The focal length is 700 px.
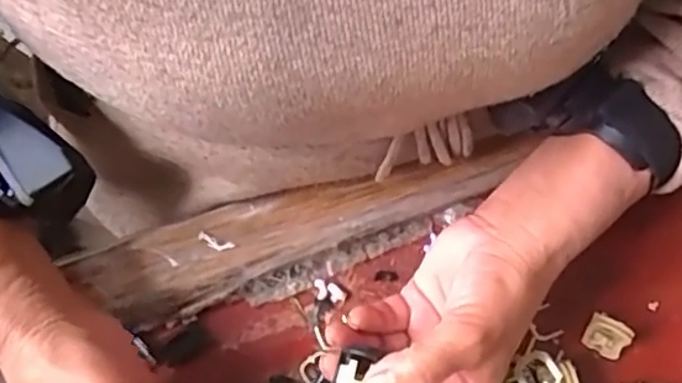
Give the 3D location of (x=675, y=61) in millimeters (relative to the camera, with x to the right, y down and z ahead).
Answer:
(154, -60, 319)

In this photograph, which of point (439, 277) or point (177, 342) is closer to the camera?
point (439, 277)

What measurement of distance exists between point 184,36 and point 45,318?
0.467 ft

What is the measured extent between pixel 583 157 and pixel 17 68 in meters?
0.522

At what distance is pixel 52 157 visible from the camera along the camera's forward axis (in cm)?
33.6

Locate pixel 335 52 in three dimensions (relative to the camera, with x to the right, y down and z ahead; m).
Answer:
(-0.002, -0.049, 0.251)

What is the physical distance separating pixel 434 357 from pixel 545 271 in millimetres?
66

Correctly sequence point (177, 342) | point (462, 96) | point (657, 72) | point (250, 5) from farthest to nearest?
point (177, 342) → point (657, 72) → point (462, 96) → point (250, 5)

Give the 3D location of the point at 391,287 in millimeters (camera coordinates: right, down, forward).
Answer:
(28, 53, 385)

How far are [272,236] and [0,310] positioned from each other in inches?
5.36

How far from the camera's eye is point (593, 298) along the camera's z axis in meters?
0.382

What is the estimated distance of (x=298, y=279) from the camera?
385 millimetres

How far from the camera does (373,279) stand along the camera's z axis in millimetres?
387

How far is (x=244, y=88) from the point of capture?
0.841 feet

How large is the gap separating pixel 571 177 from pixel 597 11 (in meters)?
0.081

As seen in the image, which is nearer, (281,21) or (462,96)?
(281,21)

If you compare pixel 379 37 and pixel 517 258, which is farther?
pixel 517 258

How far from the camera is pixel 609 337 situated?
367mm

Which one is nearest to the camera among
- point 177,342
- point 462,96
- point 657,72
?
point 462,96

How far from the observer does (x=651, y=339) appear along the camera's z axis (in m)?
0.372

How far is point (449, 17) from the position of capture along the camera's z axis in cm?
24.9

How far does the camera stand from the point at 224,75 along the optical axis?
25.3 centimetres

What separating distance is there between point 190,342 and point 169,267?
0.136 ft
